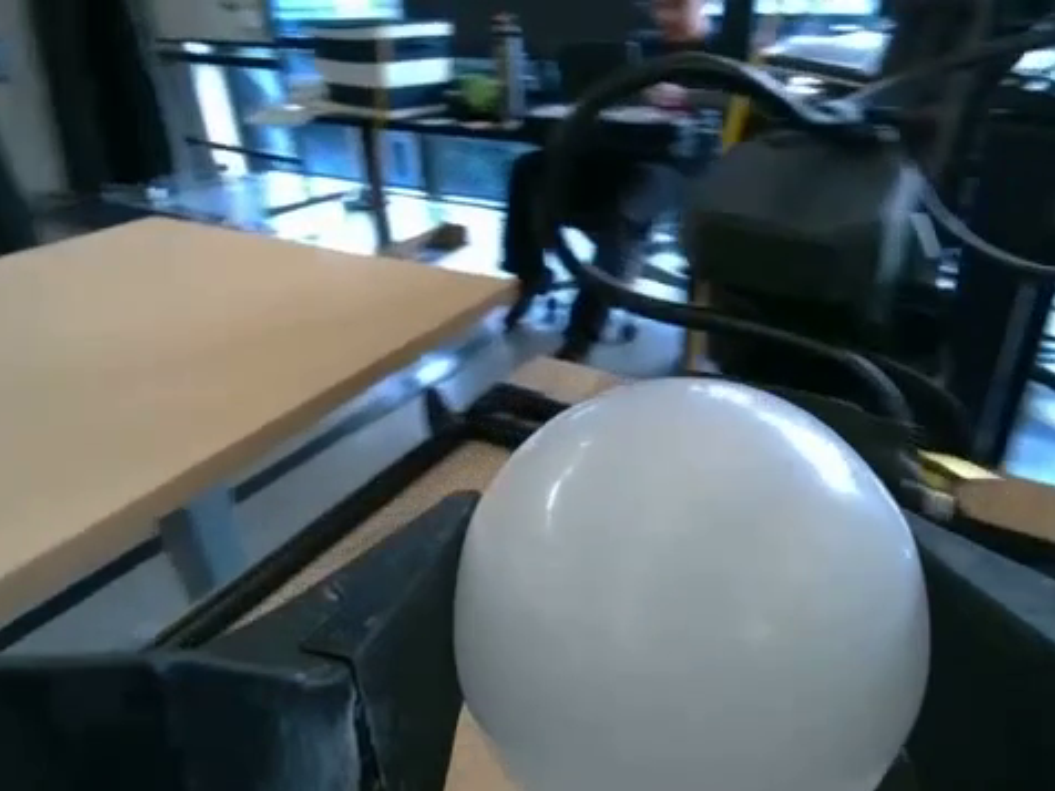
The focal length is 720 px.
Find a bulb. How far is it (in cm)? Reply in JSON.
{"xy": [692, 619], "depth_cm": 7.5}
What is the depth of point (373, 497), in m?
0.61
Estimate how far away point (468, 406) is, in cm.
73.0
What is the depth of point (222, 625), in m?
0.50
